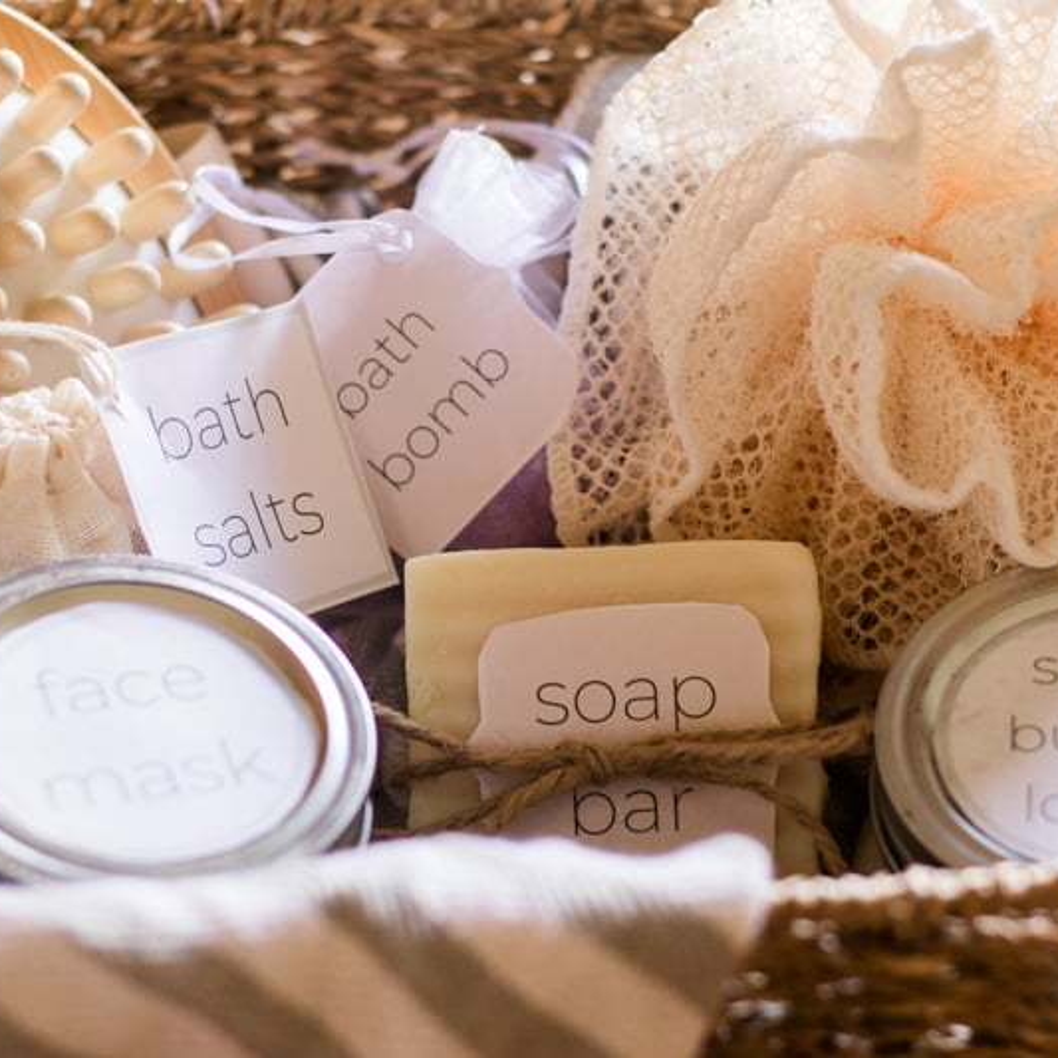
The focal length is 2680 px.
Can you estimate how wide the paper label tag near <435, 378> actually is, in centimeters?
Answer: 4 cm
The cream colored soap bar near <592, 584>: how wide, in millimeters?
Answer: 64 mm
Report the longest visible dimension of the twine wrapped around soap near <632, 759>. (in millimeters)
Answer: 72 mm
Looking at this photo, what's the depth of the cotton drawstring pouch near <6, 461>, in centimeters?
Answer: 41 cm
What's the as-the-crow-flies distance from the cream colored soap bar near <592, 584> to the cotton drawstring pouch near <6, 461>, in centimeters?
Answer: 9 cm
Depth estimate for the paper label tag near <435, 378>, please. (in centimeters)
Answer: 45 cm
